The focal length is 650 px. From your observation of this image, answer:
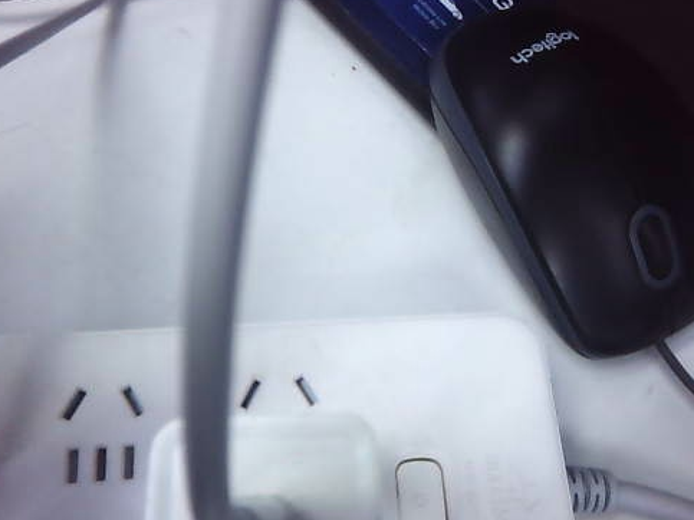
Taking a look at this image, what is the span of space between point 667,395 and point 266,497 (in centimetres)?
15.6

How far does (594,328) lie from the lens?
0.18 m

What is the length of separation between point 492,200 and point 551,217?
0.058 ft

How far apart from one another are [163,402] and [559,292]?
0.353 feet

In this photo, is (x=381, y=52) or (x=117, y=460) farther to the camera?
(x=381, y=52)

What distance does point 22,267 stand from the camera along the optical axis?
19.7 centimetres

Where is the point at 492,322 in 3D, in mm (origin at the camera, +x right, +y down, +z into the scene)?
(38, 16, 171)

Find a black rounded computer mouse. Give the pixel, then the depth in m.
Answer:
[585,177], 0.175 m

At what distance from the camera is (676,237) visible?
178 millimetres

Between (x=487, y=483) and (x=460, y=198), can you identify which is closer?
(x=487, y=483)

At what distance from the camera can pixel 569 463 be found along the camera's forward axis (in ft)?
0.62

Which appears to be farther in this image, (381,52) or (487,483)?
(381,52)

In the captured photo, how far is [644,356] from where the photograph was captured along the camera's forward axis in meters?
0.20

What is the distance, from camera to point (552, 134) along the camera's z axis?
176mm

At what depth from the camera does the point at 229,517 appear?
0.255 ft

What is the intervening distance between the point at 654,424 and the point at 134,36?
0.690ft

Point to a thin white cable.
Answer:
(219, 233)

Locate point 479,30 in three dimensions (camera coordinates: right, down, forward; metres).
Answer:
(0.038, -0.067, 0.195)

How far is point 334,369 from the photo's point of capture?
16.4cm
